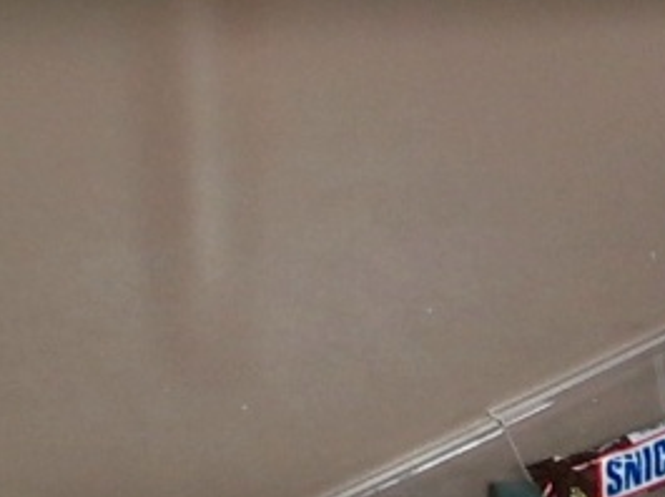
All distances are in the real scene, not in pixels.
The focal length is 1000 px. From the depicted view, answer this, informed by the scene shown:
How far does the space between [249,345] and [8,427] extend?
0.146 metres

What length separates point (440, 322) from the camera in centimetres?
60.2

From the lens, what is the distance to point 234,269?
599 millimetres

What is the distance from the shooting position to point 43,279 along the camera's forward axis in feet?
1.936

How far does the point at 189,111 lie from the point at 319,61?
0.294ft

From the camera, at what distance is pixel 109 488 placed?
577 millimetres

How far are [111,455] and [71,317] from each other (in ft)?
0.271

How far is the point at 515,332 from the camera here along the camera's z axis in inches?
23.75

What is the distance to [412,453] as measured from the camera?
1.928ft

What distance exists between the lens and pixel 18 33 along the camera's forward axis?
0.624 metres

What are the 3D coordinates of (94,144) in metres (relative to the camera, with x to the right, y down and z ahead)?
(-0.148, -0.064, 0.609)

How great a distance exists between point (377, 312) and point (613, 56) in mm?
229

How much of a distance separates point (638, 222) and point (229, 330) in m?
0.256

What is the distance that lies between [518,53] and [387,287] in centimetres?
17.7

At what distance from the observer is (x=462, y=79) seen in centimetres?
63.6

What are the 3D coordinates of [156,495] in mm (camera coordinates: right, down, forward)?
(-100, 140, 578)

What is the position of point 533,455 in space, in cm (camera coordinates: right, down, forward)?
(11.4, 11.7, 59.3)

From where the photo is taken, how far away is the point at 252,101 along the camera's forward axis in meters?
0.622
